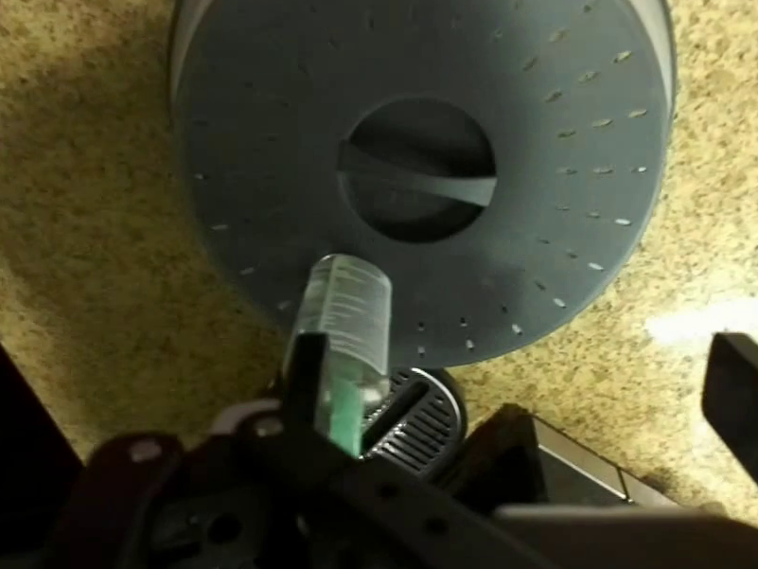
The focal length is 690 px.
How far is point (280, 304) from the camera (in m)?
0.331
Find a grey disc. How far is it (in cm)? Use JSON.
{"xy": [424, 95], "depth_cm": 28.0}
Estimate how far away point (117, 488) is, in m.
0.098
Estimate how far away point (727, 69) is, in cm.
35.1
